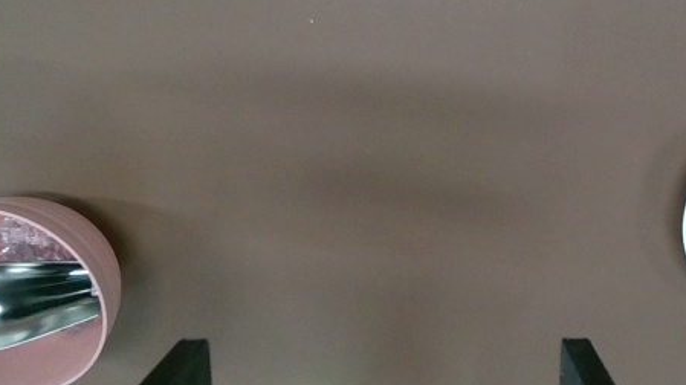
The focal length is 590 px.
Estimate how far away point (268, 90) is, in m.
0.575
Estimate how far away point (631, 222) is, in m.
0.613
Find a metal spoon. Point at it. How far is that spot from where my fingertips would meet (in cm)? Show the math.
Where the fingertips would meet: pixel (388, 351), depth ~ 16.4 cm
Metal spoon: pixel (8, 306), depth ~ 57.3 cm
Ahead = object depth - fingertip depth = 57.3 - 16.4 = 40.9 cm
Right of the fingertips ~ -39.7 cm
Down from the fingertips ~ 11.3 cm
Total distance = sqrt(ahead**2 + right**2 + down**2) = sqrt(40.9**2 + (-39.7)**2 + 11.3**2) = 58.1 cm
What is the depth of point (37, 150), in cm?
59.3
